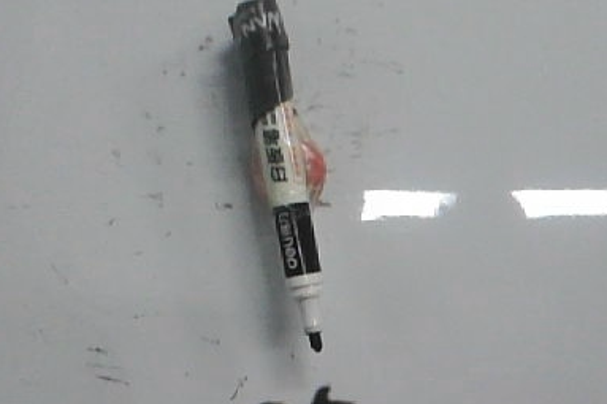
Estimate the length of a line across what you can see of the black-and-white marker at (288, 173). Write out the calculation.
Actual span ≈ 1.6 cm
Edge pixels: (263, 179), (305, 170)
Span in pixels = √((305 - 263)² + (179 - 170)²) = 43 px
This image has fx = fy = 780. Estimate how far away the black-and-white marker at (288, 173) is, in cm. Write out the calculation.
Depth = focal length · actual span / span in pixels = 780 · 1.6 / 43 = 29.0 cm
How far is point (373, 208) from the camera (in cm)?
31.8
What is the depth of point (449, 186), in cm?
31.8
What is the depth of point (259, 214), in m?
0.32
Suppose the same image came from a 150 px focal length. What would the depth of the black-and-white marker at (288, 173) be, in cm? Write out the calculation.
Depth = focal length · actual span / span in pixels = 150 · 1.6 / 43 = 5.6 cm
